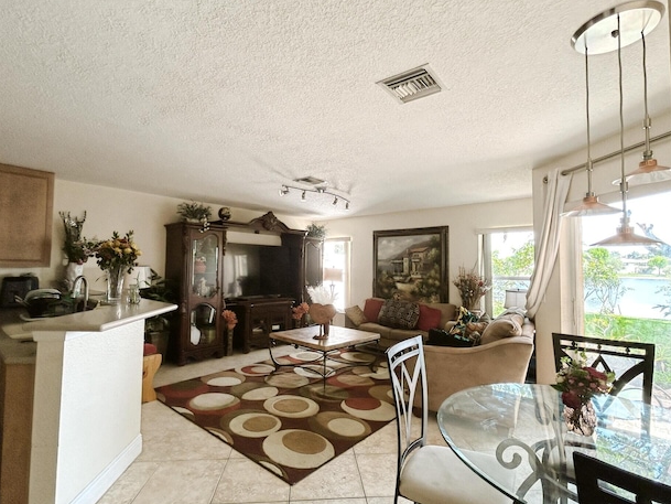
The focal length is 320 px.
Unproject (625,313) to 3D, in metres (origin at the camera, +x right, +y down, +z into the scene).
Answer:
(2.31, 0.49, 2.58)

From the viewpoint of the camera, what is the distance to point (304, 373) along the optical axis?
404 cm

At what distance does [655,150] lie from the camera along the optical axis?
6.86 feet

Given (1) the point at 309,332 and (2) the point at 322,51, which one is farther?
(1) the point at 309,332

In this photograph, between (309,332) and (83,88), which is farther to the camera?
(309,332)

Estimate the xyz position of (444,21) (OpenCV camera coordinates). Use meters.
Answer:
(0.44, -0.93, 1.28)

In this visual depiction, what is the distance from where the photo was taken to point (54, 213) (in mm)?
3647

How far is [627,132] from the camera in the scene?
230 centimetres

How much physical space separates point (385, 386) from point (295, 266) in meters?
2.79

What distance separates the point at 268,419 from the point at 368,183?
269 centimetres

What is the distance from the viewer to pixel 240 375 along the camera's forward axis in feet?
12.8

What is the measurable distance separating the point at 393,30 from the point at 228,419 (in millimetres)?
3040

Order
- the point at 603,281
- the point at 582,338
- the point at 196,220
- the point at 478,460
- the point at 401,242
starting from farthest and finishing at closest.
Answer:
the point at 401,242
the point at 196,220
the point at 603,281
the point at 582,338
the point at 478,460

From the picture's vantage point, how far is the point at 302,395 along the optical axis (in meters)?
3.33

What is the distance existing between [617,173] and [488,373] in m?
1.85

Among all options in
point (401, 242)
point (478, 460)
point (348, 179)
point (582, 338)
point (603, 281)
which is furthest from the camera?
point (401, 242)

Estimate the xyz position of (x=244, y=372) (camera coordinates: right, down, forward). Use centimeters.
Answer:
(-116, 153, 403)

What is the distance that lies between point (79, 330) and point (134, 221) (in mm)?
3212

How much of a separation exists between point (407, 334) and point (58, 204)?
15.3 ft

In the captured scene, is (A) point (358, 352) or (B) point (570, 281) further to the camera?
(A) point (358, 352)

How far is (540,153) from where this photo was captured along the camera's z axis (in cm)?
281

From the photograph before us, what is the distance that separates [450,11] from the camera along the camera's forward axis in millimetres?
1233

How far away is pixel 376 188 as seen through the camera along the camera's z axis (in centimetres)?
400
